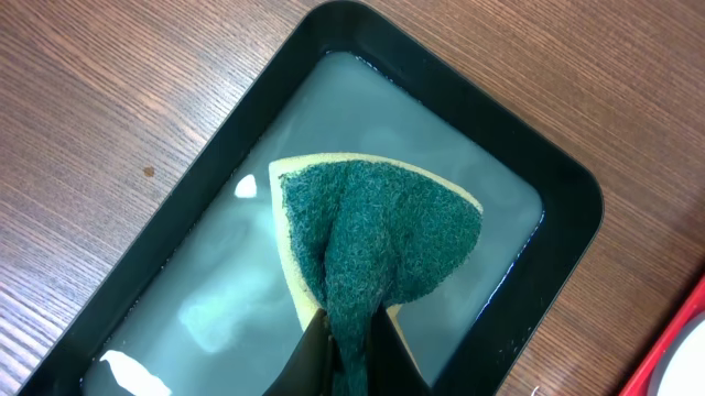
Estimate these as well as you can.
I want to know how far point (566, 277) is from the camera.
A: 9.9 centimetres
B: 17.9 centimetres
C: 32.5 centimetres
B
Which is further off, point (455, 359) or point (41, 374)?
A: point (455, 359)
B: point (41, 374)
A
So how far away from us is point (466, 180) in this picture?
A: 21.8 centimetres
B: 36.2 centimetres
A
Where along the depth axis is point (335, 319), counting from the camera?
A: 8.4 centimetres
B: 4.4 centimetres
A
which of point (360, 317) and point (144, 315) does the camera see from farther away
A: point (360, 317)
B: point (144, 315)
B
